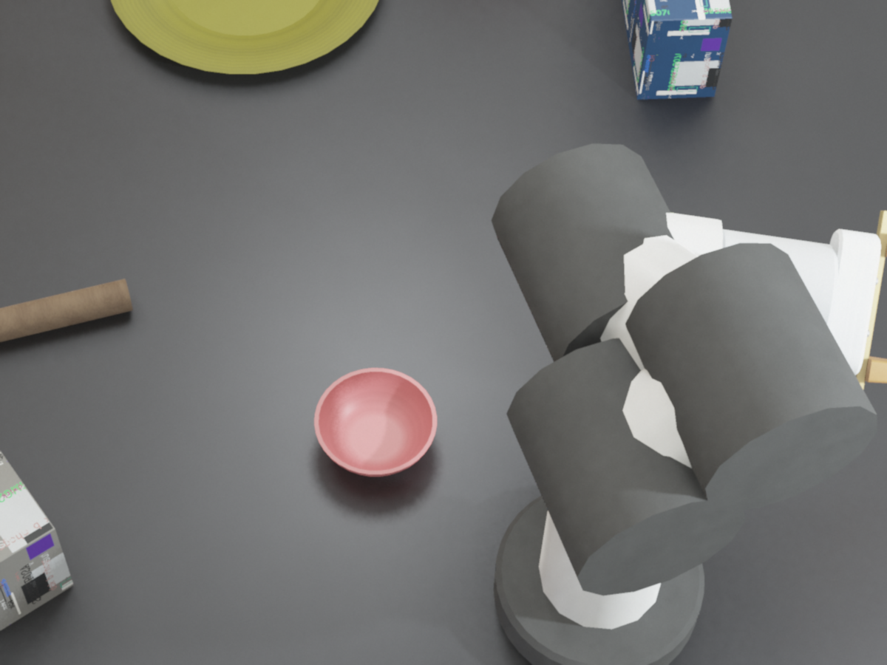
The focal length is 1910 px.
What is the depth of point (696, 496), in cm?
111.6
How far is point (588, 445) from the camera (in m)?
1.140
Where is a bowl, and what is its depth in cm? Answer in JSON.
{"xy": [375, 422], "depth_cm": 140.8}
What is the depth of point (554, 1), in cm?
163.7
